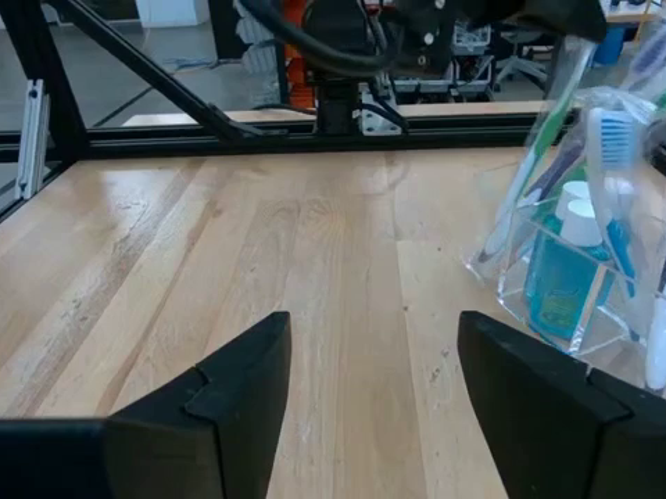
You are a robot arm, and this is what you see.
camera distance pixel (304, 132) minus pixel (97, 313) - 0.265 meters
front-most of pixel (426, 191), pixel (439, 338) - pixel (439, 338)
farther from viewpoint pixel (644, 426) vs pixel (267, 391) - pixel (267, 391)
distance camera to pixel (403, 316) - 0.331 meters
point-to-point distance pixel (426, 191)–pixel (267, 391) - 0.433 meters
